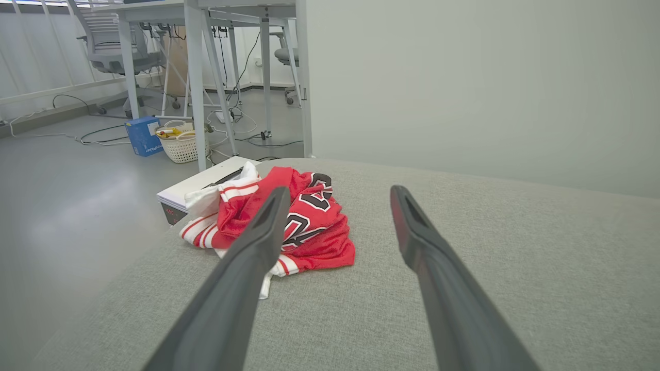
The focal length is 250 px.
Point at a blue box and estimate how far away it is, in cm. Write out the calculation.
Location: (141, 127)
Edges: (140, 117), (151, 154)
Apparent size = √((151 - 140)² + (154 - 117)²) = 39 px
Real size ≈ 21.2 cm
Distance from the camera = focal length × real size / apparent size = 250 × 21.2 / 39 = 135.9 cm
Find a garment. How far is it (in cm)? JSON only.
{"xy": [317, 245], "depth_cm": 27.1}
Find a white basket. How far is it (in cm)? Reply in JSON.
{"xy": [179, 147], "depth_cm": 130.8}
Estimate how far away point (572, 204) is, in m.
0.369
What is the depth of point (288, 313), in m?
0.231
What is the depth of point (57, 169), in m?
1.377
